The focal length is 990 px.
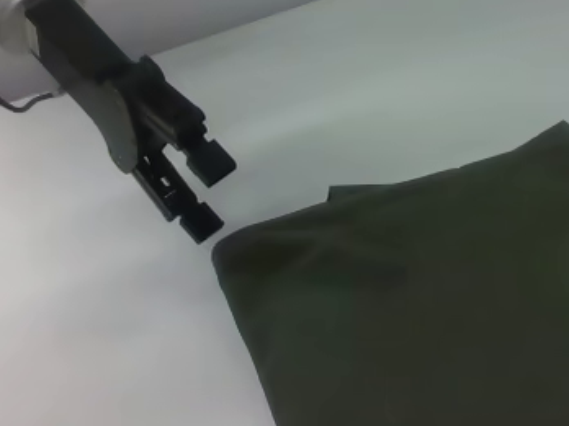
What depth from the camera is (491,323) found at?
0.48m

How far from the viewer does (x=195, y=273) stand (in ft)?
1.95

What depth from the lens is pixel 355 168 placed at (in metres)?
0.64

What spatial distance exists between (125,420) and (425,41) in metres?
0.40

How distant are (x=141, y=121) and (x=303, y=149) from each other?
0.17 meters

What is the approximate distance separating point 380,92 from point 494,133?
0.386 ft

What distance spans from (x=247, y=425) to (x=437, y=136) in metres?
0.25

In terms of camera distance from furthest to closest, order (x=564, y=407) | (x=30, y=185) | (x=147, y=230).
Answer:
(x=30, y=185), (x=147, y=230), (x=564, y=407)

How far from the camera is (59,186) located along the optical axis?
2.399 feet

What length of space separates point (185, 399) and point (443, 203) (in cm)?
17.6

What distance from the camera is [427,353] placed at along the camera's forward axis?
0.48 metres

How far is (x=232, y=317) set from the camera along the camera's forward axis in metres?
0.55

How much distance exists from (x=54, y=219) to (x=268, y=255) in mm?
198

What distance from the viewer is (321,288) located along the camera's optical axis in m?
0.54

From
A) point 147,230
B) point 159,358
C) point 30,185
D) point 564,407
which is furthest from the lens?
point 30,185

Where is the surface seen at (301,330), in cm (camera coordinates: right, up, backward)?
(0.9, -6.1, -52.1)

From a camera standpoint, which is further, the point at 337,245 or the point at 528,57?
the point at 528,57

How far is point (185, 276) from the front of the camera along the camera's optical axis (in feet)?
1.96

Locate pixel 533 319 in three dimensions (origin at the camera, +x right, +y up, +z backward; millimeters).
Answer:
(120, -51, -475)

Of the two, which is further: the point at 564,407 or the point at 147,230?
the point at 147,230

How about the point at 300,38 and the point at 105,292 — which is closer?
the point at 105,292

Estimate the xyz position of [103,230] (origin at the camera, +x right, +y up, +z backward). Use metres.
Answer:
(-0.118, -0.011, -0.666)

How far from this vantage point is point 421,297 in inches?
19.98
